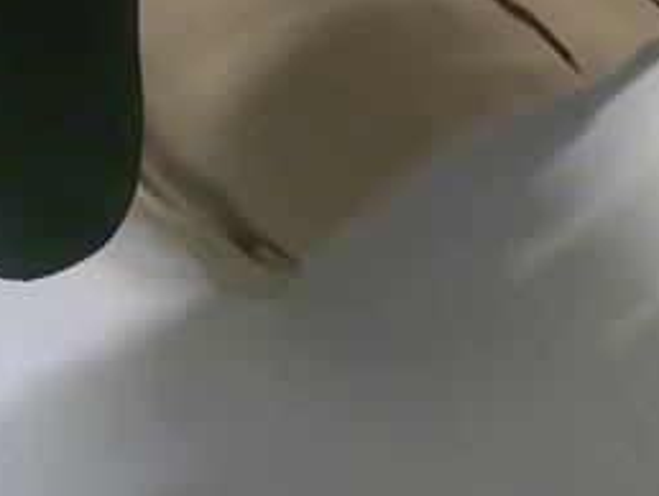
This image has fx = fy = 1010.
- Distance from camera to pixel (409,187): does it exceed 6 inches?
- Yes.
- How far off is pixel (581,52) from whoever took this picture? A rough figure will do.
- It's roughly 17 inches from the lens.
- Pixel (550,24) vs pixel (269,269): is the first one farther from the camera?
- Yes.
